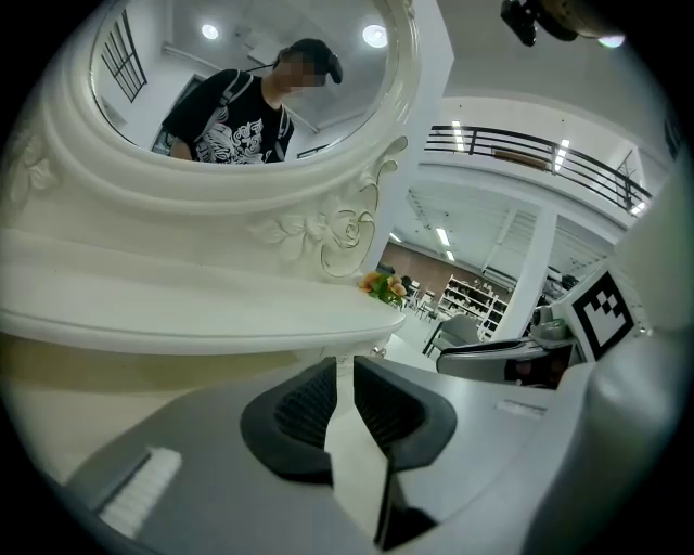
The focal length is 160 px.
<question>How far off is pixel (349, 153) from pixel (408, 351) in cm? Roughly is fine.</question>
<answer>They're about 40 centimeters apart.</answer>
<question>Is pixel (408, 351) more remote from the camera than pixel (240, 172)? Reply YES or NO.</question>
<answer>YES</answer>
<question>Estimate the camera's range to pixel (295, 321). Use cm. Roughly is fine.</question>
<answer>The depth is 13 centimeters.</answer>
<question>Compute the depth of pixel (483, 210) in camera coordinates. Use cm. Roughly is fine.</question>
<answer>The depth is 204 centimeters.</answer>
